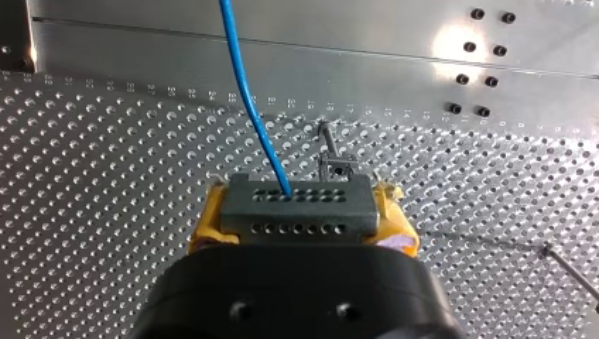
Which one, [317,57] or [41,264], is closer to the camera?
[317,57]

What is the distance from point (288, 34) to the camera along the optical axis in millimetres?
406

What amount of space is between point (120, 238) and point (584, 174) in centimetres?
52.4

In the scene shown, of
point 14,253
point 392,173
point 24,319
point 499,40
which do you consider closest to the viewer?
point 499,40

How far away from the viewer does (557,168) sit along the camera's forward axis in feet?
1.524

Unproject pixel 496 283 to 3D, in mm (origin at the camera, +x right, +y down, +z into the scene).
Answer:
(243, 134, 521)

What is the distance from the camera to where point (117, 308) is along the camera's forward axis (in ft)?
1.722

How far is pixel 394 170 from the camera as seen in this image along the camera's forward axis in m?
0.461

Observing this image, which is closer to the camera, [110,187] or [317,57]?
[317,57]

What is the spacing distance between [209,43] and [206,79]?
3.5 cm

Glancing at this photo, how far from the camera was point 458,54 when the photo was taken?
41.6 cm

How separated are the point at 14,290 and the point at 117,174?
0.695 ft

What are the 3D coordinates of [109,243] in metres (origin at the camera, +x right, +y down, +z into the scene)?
(-0.218, 0.080, 0.490)

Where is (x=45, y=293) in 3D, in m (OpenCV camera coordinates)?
(-0.307, 0.145, 0.516)

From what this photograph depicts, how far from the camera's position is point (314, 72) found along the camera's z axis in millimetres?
420

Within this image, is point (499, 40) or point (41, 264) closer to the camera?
point (499, 40)

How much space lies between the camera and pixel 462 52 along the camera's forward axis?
0.415 metres

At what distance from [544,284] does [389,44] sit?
357mm

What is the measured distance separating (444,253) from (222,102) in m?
0.310

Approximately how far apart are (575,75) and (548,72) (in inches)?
1.13

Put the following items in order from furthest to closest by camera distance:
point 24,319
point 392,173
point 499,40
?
point 24,319, point 392,173, point 499,40

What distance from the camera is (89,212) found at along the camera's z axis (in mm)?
474

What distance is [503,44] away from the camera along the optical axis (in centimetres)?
41.3
